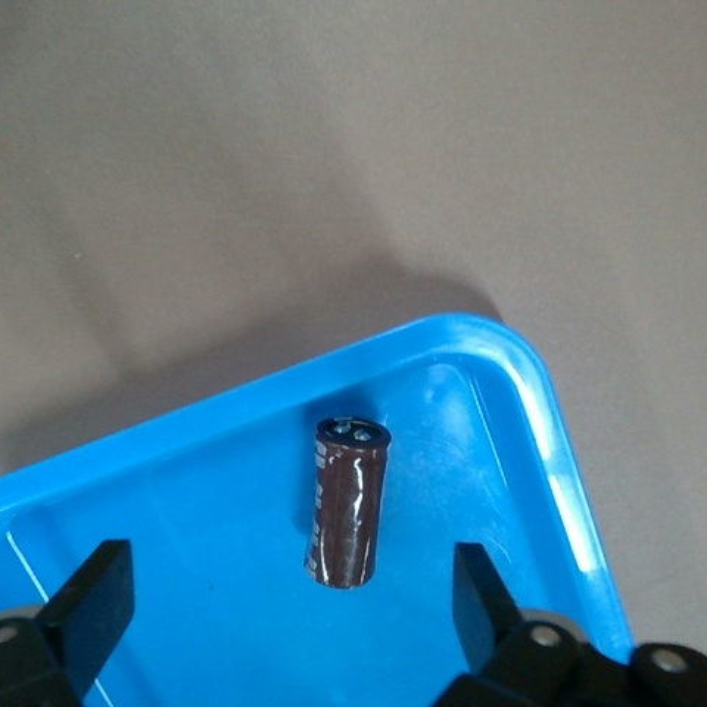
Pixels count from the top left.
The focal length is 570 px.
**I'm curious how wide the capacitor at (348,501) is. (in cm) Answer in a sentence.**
The capacitor at (348,501) measures 2.4 cm across.

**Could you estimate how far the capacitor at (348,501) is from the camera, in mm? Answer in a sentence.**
From the lens, the capacitor at (348,501) is about 212 mm away.

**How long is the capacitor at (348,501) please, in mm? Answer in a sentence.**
The true length of the capacitor at (348,501), not its pixel size, is 67 mm.

